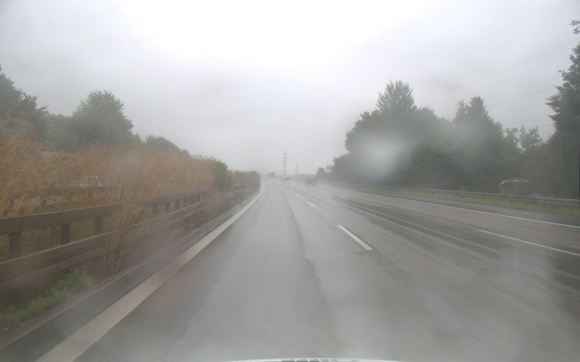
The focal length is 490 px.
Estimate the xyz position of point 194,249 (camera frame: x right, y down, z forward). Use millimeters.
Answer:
(-2147, 1465, 10496)

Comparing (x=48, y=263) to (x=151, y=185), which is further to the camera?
(x=151, y=185)

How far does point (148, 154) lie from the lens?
14.2 meters

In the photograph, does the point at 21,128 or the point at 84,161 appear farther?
the point at 84,161

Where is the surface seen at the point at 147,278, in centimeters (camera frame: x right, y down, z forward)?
(-225, 147, 746)

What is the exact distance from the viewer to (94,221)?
9474mm

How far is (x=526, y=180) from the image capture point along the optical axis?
1681 inches

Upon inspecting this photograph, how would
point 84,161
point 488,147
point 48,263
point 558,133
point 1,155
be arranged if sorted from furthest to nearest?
point 488,147 > point 558,133 > point 84,161 > point 48,263 > point 1,155

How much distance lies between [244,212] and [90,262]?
15.5 meters

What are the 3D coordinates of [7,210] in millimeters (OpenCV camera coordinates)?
(-3338, 360, 5659)

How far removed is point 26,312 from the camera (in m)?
4.85

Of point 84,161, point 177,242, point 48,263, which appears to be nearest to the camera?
point 48,263

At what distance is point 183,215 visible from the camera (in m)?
13.6

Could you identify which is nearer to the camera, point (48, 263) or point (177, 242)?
point (48, 263)

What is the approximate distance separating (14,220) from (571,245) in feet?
39.3

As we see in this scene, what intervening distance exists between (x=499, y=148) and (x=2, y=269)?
59466 mm

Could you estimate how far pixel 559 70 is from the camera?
105 ft

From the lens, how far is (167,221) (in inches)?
379

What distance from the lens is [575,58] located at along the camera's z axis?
2794 cm

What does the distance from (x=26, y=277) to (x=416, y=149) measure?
6352cm

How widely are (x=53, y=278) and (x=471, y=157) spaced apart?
55.8 meters

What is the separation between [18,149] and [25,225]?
1158 millimetres

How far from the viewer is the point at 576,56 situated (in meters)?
27.8
